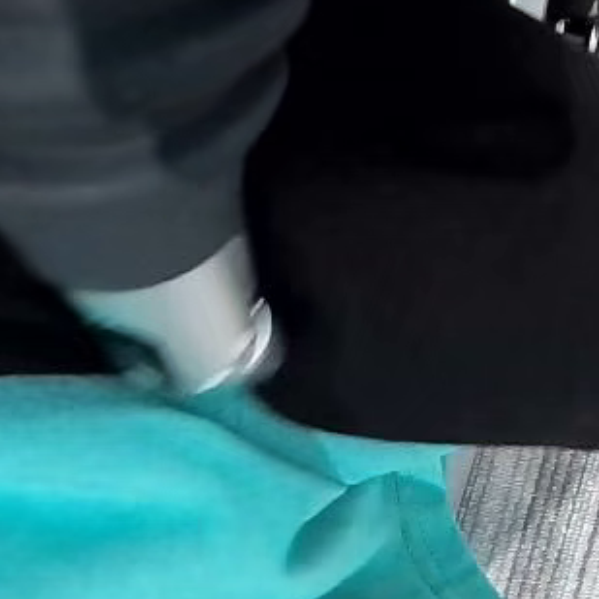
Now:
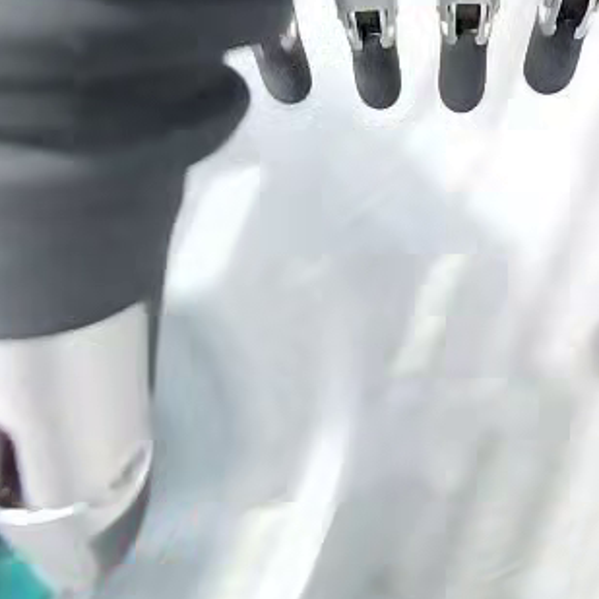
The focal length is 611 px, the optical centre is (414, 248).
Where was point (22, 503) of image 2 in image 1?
on the gripper
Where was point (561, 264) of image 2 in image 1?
out of view
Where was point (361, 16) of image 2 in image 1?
moved
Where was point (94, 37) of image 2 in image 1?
on the gripper
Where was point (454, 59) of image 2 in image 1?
moved
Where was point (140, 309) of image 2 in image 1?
on the gripper
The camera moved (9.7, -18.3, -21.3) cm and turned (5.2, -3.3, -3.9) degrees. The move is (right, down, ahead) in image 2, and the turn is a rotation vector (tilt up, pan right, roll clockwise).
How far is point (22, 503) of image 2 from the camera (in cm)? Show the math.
Match in image 1: it moves with the camera, so can't triangulate
Depth ≈ 8.2 cm
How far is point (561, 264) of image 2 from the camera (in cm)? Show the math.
Match in image 1: out of view, so can't triangulate
Depth ≈ 56.0 cm
